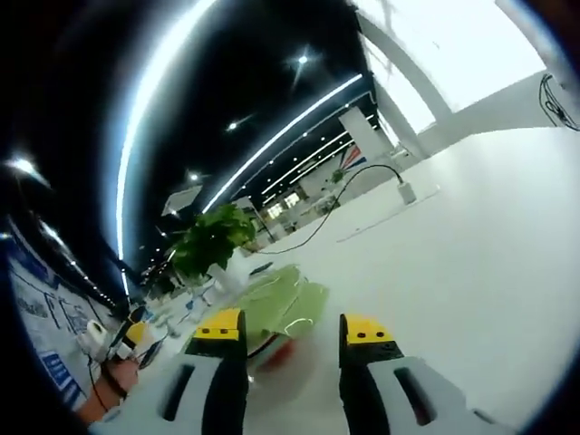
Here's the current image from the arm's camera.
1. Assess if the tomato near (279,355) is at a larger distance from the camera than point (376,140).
No
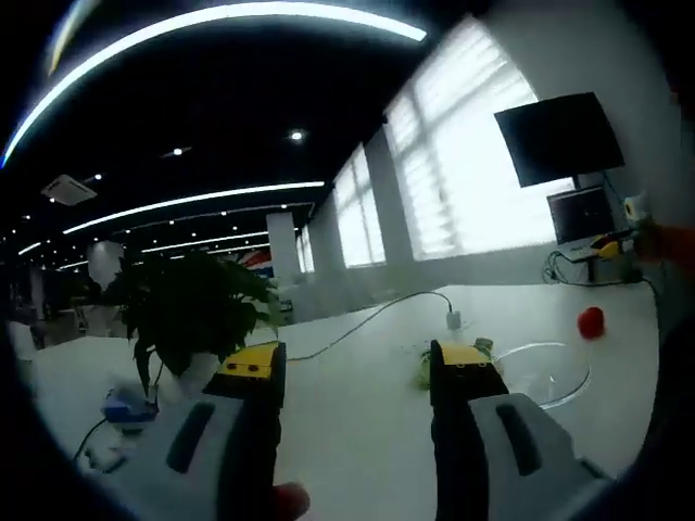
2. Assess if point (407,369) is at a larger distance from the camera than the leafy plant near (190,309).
Yes
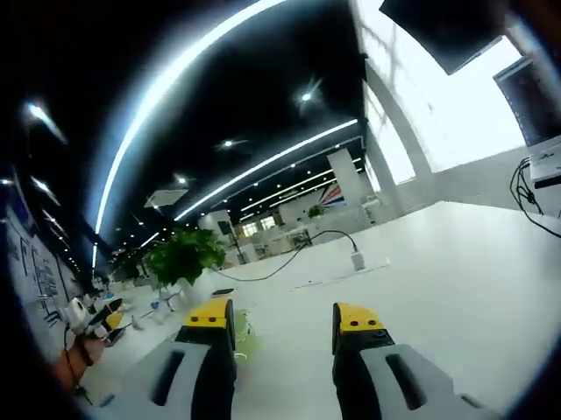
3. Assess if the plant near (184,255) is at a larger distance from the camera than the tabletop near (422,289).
Yes
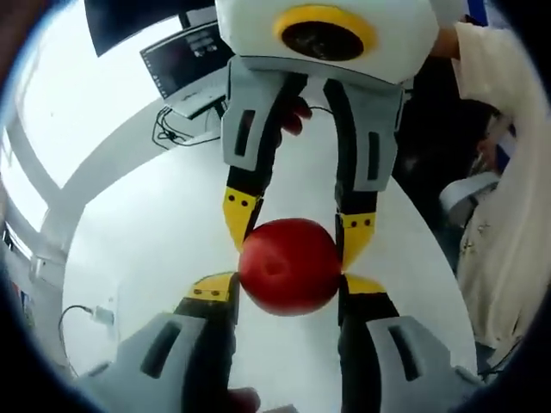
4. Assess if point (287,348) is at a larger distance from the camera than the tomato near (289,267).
Yes
